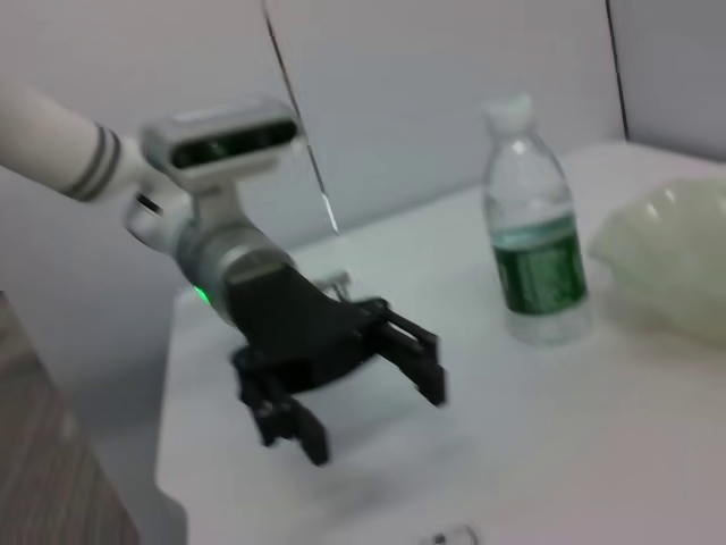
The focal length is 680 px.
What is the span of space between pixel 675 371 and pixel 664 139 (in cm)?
48.5

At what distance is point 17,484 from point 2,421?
1.648 feet

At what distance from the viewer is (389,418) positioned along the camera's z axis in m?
0.47

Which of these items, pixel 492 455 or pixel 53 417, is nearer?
pixel 492 455

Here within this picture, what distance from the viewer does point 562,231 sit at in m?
0.46

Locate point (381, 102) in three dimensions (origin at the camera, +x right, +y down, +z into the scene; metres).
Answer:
(0.013, -0.209, 0.837)

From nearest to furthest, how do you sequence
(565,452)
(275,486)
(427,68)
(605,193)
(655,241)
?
(565,452) < (275,486) < (655,241) < (605,193) < (427,68)

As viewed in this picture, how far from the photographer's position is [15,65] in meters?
0.74

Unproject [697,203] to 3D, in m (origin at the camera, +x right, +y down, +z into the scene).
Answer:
(0.254, -0.055, 0.540)

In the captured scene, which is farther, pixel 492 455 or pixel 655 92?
pixel 655 92

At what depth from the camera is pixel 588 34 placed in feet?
2.79

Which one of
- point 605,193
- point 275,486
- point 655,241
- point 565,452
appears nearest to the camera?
point 565,452

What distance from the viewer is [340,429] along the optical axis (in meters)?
0.47

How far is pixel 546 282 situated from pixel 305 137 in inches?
17.76

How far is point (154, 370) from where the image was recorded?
89.3 cm

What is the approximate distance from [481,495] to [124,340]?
61.8 centimetres

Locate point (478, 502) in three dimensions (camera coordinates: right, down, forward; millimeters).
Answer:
(58, 123, 372)

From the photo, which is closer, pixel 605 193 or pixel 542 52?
pixel 605 193

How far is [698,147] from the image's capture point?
0.77m

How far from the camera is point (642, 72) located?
2.698 ft

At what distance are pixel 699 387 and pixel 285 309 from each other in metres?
0.25

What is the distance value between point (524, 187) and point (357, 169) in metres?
0.43

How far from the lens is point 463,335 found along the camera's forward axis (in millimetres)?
543
